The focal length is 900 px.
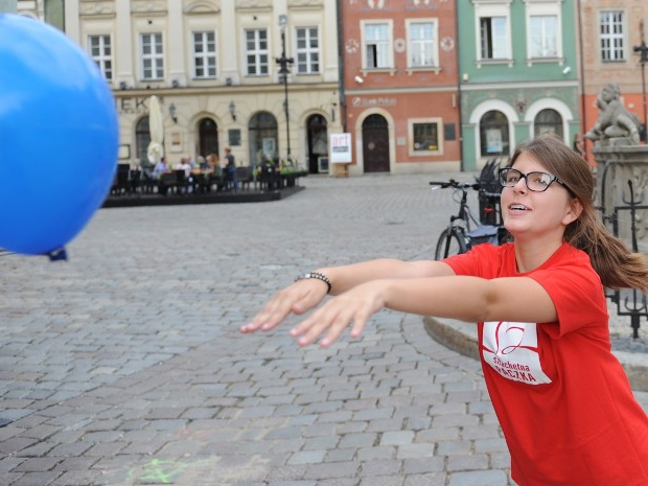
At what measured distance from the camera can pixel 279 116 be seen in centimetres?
3841

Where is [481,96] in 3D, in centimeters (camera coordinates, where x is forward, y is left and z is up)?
(3848, -676, 629)

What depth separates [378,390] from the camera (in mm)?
5533

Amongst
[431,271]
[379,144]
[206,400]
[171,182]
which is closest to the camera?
[431,271]

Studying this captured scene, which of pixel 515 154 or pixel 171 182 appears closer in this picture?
pixel 515 154

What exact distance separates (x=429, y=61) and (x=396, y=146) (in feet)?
13.3

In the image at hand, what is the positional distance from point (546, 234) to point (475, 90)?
3743cm

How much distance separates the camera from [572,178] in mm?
2110

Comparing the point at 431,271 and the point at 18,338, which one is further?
the point at 18,338

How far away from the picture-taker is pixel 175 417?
5130 millimetres

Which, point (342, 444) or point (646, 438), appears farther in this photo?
point (342, 444)

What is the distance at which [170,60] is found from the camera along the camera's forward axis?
39.0 m

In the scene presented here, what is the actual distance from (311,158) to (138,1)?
10.1 metres

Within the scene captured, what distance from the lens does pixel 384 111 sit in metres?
38.7

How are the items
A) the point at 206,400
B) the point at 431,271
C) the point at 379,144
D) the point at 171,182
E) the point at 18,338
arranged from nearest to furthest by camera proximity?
the point at 431,271 → the point at 206,400 → the point at 18,338 → the point at 171,182 → the point at 379,144

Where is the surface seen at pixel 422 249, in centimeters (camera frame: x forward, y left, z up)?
(1226, -135, -9)

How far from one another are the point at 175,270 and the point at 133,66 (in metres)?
29.8

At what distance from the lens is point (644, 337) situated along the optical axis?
238 inches

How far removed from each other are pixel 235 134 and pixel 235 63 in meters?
3.08

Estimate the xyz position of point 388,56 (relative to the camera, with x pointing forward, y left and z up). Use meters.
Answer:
(38.89, -2.79, 8.08)

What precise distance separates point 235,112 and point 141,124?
13.6 ft

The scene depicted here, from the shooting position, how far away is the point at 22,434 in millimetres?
4905

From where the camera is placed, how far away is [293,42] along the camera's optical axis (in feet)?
127
